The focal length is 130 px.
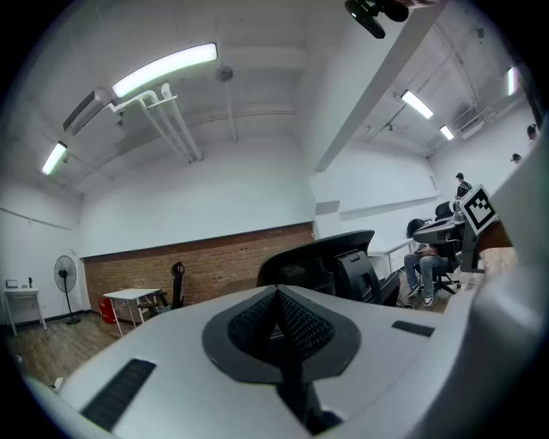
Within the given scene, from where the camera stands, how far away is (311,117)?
1.514 m

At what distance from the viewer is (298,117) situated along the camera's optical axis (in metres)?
1.841

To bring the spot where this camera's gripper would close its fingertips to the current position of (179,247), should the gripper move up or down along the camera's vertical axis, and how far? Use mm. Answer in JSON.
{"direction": "down", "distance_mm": 391}

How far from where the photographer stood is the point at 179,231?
5.561 feet

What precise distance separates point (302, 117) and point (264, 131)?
29.24 inches

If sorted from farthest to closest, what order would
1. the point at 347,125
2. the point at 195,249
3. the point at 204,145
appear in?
1. the point at 204,145
2. the point at 195,249
3. the point at 347,125

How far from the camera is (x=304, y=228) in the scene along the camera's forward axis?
2.060 meters

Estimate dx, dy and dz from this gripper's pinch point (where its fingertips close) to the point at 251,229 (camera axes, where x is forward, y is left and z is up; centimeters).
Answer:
(172.3, 34.6, -9.8)

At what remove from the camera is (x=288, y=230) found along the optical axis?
2021 mm

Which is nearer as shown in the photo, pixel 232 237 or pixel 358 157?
pixel 232 237

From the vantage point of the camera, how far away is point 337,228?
1.901 m

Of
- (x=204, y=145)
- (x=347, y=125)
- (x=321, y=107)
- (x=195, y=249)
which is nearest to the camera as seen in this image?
(x=347, y=125)

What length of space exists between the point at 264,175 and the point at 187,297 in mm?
2279

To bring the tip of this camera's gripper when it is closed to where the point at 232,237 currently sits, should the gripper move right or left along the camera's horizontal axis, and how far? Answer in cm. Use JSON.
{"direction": "left", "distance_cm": 64.7}

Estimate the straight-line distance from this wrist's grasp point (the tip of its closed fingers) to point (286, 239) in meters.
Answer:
1.901

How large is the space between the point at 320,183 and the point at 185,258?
2345mm

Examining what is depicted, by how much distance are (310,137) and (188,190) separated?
6.821 ft

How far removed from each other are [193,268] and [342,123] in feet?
8.716

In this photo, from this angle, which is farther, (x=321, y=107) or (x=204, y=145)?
(x=204, y=145)

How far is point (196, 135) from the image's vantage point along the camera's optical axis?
1.801 meters

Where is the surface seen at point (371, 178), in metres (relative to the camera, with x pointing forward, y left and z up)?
(2.233, -1.953, 0.821)

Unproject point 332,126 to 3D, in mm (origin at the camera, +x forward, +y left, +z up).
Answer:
(1218, -648, 1053)

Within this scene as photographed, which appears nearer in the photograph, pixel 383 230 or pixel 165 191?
pixel 165 191

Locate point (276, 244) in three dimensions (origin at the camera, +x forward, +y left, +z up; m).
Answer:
(1.947, -0.020, -0.397)

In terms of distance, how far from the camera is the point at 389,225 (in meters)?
2.128

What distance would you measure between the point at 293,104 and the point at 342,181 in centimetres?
161.5

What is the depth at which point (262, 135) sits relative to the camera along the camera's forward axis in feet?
7.257
